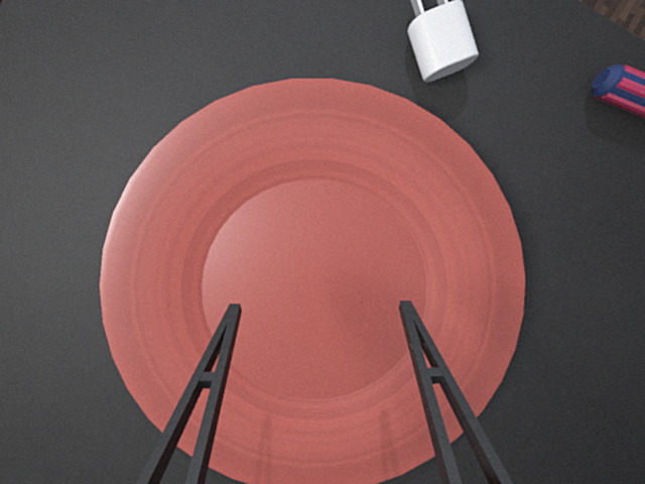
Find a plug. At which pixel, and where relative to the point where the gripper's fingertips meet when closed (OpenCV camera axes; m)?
(441, 39), offset (0.059, -0.122, 0.034)

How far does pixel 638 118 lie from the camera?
176 millimetres

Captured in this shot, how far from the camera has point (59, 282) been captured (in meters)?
0.180

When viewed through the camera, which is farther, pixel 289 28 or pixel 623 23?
pixel 623 23

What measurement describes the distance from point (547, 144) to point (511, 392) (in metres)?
0.148

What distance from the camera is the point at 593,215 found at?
18.1 centimetres

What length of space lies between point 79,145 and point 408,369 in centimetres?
22.4

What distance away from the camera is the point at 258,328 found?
0.592ft

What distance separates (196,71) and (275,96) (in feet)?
0.168

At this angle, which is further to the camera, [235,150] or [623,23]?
[623,23]

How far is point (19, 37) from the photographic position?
0.166 metres

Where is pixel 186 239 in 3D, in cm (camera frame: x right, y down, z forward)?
(-7.4, -0.1, 17.0)

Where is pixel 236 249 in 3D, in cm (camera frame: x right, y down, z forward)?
(-4.8, 0.4, 17.6)

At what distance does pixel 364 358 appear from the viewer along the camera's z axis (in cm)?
18.3

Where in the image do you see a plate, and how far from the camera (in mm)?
[311,277], 178 mm

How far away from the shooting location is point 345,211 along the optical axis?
6.86 inches

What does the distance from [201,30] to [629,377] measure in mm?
320

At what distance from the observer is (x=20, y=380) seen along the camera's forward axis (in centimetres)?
18.6
